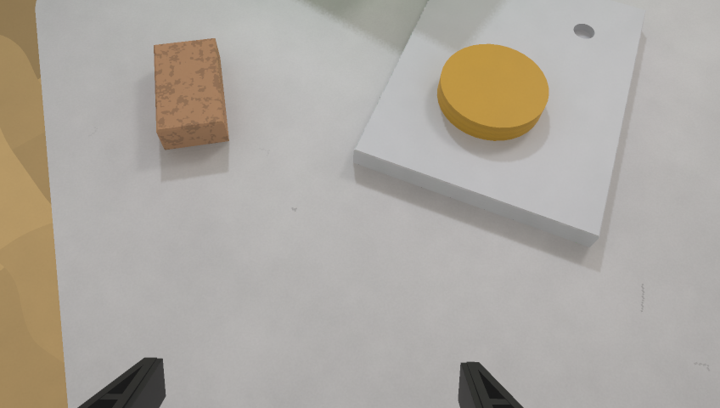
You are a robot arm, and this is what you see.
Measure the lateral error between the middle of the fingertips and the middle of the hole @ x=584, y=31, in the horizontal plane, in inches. 8.6
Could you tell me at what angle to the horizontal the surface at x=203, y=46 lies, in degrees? 0
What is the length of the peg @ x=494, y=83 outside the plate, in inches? 0.4
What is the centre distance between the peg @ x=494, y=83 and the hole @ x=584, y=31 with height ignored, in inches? 2.7
